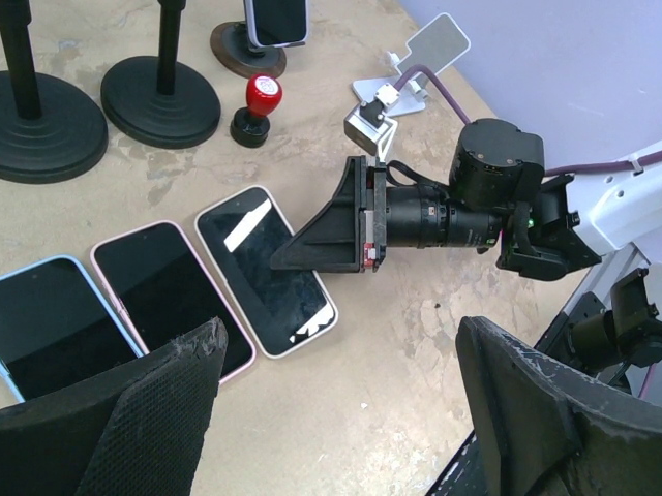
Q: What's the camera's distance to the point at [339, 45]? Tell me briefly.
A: 65.1 centimeters, roughly.
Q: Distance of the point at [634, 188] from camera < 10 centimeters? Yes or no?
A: no
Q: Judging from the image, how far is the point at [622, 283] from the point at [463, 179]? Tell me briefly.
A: Somewhere around 28.0 centimeters.
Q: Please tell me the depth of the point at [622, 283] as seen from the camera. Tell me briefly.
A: I'd say 47.5 centimeters.
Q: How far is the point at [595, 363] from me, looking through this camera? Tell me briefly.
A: Roughly 50.9 centimeters from the viewpoint.
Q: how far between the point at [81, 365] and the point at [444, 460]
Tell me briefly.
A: They're about 32.2 centimeters apart.
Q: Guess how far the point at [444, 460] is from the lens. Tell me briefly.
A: It's 41.6 centimeters away.
